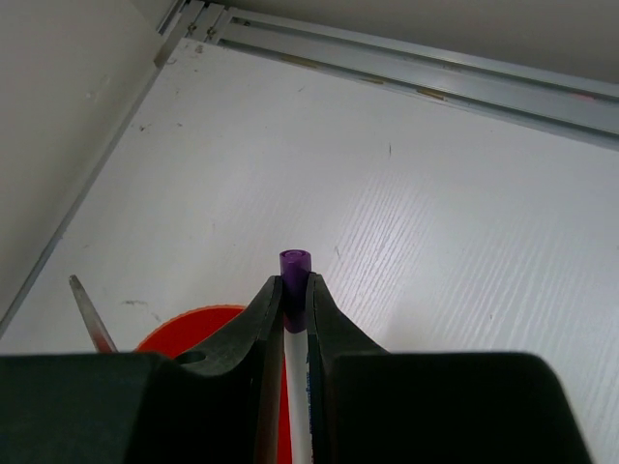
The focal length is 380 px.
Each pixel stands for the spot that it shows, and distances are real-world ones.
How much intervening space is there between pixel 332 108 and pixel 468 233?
0.515 ft

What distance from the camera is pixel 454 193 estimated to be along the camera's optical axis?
284 mm

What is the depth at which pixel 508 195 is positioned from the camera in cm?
27.2

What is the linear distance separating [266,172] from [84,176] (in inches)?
8.40

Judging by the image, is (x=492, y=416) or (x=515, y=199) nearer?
(x=492, y=416)

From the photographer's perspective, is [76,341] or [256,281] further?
[76,341]

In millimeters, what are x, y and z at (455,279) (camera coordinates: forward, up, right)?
(267, -32, 101)

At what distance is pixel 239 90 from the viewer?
1.220ft

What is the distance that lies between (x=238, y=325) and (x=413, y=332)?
0.20 metres

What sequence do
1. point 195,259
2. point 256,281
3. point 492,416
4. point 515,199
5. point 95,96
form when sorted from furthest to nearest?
point 95,96
point 195,259
point 256,281
point 515,199
point 492,416

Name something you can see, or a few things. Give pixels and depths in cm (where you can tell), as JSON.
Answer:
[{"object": "white pen", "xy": [294, 263], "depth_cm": 13.5}, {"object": "orange holder", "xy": [198, 333]}]

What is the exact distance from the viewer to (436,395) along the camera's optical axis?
3.1cm

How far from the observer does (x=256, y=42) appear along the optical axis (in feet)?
1.32

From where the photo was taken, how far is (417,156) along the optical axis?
0.985ft

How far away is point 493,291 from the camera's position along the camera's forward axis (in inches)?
10.15

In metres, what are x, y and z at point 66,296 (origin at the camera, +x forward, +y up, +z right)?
(0.364, -0.059, -0.236)

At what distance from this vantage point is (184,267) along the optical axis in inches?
13.15

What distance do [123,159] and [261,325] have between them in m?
0.36
